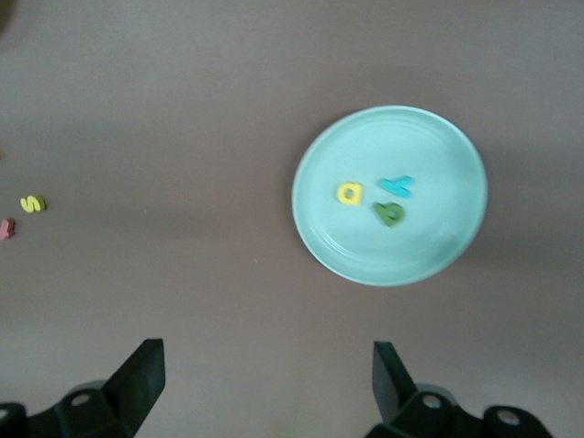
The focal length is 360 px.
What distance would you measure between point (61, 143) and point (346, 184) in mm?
336

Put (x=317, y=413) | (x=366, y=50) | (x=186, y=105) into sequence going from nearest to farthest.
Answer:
(x=366, y=50) < (x=186, y=105) < (x=317, y=413)

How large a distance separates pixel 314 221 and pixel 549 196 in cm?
25.3

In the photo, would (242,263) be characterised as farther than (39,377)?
No

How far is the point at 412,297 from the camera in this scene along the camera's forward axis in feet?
1.430

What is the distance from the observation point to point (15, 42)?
381 mm

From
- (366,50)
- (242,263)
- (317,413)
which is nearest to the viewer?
(366,50)

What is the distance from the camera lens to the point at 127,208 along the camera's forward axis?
43.7 cm

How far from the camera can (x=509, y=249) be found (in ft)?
1.311

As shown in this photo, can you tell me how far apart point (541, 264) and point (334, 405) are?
332mm

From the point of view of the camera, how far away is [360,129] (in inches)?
14.35

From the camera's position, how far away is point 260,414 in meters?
0.537

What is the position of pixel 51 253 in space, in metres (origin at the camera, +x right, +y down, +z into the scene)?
(-0.322, 0.047, 0.475)

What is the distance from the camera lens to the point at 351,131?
36.6 centimetres

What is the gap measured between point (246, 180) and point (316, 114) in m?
0.107

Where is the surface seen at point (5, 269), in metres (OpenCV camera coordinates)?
(-0.397, 0.070, 0.492)

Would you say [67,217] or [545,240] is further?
[67,217]

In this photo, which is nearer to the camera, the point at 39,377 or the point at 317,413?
the point at 317,413

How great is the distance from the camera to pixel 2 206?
45.6cm

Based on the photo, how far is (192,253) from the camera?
0.450 metres

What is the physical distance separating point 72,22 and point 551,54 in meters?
0.475

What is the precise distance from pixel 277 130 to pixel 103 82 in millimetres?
197

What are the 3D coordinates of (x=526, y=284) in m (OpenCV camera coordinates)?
(0.276, 0.077, 0.412)
